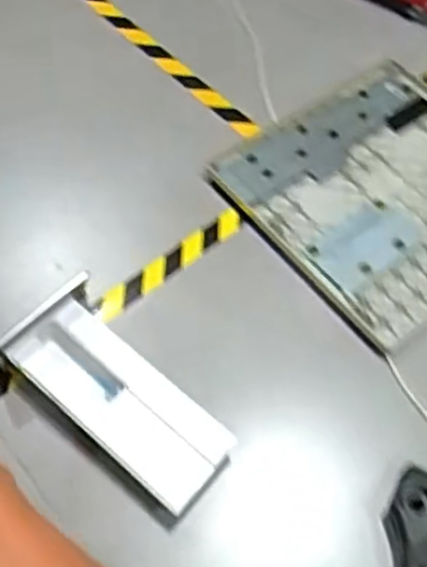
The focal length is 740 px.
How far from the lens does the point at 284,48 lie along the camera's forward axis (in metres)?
2.04

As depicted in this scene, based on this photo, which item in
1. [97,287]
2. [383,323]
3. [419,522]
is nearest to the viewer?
[419,522]

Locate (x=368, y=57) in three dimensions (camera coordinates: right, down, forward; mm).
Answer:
(439, -640, 2025)

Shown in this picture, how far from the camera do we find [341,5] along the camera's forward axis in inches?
76.36

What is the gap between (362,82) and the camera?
1.67 meters

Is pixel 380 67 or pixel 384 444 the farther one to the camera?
pixel 380 67

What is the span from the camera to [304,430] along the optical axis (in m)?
1.31

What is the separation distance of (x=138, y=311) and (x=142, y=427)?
0.24 metres

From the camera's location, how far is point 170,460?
123.9 cm

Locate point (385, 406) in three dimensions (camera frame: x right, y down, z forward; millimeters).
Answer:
(295, 208, 1292)

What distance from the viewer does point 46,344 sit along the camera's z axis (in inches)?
52.01

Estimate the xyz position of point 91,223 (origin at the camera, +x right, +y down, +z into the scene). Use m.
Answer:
(-0.276, -0.138, 1.662)

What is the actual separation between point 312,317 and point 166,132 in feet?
1.91

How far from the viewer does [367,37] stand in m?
1.99

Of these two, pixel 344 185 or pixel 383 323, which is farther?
pixel 344 185

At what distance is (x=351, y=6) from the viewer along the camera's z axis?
6.347 feet

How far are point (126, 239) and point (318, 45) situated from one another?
88.7 centimetres

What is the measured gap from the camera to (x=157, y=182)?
163.5cm

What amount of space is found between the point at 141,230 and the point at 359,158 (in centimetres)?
49.6

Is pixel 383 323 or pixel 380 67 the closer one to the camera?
pixel 383 323

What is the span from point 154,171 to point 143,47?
1.212 ft

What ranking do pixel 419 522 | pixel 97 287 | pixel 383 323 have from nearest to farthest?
pixel 419 522, pixel 383 323, pixel 97 287

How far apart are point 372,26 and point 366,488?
1.28m
